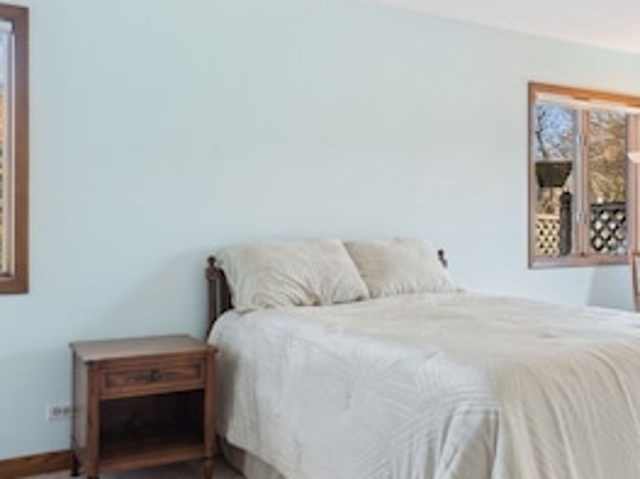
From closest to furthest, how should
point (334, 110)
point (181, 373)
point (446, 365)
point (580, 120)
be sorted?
point (446, 365) < point (181, 373) < point (334, 110) < point (580, 120)

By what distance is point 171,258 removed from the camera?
3.68 metres

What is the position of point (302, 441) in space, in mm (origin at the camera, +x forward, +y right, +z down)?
(2696, -57, 747)

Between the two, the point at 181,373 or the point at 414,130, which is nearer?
the point at 181,373

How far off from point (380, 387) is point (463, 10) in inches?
114

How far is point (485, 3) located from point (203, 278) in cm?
230

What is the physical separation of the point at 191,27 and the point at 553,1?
82.5 inches

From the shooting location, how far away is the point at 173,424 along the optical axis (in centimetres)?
350

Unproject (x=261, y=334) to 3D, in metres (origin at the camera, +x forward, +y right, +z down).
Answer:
(3.14, -0.24, 0.41)

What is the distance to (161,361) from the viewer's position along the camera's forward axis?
3.11 m

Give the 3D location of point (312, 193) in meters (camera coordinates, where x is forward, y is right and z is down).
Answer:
(4.09, -0.03, -0.26)

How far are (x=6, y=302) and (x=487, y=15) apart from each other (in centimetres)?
320

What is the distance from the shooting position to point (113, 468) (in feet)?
9.93

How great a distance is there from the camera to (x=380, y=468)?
88.4 inches

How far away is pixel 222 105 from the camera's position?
12.5ft

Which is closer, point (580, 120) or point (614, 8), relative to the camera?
point (614, 8)

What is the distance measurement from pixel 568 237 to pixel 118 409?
134 inches

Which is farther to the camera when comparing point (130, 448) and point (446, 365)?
point (130, 448)

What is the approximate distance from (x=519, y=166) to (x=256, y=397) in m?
2.71

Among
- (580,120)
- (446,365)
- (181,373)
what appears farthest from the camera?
(580,120)

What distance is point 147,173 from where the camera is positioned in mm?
3618

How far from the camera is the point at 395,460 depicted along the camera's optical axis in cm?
218

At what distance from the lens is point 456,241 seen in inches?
182
